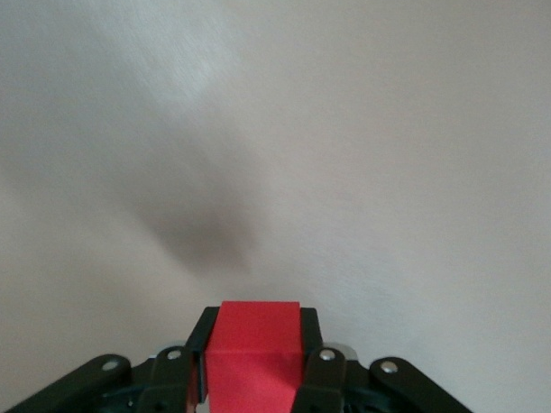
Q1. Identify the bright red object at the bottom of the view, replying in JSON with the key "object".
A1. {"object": "cube"}

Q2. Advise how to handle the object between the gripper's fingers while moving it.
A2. Keep a steady, even grip on its opposite sides so it doesn't slip or twist.

Q3. Tell me the distance from the camera to the surface at (280,123).
A3. 20.7 cm.

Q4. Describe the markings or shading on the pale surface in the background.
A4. It is mostly plain grey, with a soft, blurry dark patch left of centre.

